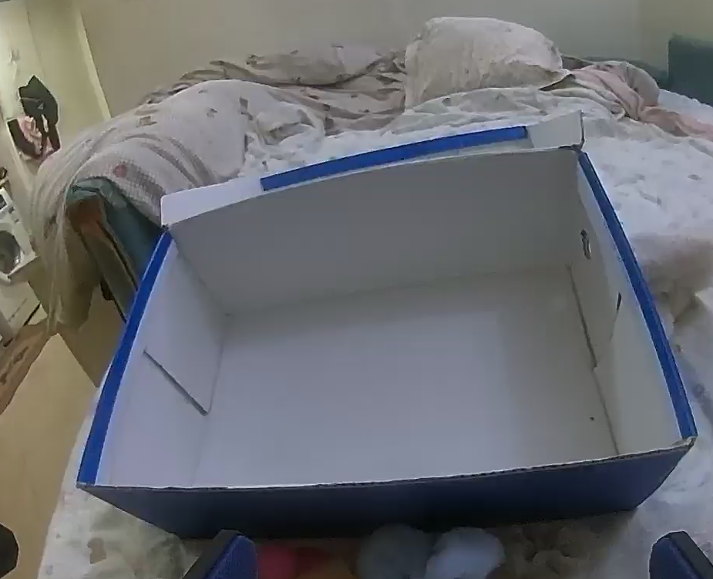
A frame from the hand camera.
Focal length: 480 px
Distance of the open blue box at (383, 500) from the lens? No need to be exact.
That's 209 mm.
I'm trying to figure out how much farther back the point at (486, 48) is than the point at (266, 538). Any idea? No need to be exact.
About 877 mm further away.
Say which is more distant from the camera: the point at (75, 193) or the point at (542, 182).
The more distant is the point at (75, 193).
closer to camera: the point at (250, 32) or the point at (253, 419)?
That's the point at (253, 419).
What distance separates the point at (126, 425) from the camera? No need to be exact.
Maybe 293 mm.
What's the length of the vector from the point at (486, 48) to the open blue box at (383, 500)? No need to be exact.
Roughly 1266 mm.
